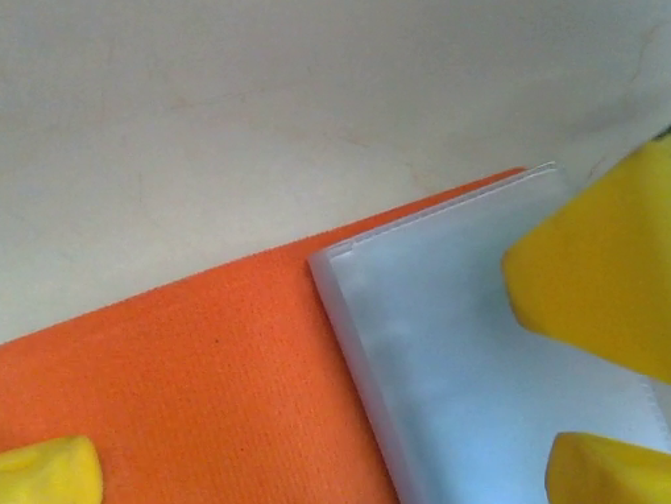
sensor-to-orange-red fabric card holder at pixel x=208, y=400 distance	4 inches.
estimated 3D distance, the orange-red fabric card holder at pixel x=208, y=400 to the spot at x=587, y=292	3 inches.
point-to-point distance the spot at x=363, y=158–the spot at x=33, y=367	4 inches.
the spot at x=422, y=407 distance to camera	5 inches.
depth reading for the spot at x=587, y=292	3 inches.
the spot at x=230, y=380 camera range	4 inches.
depth of the spot at x=33, y=367	4 inches.
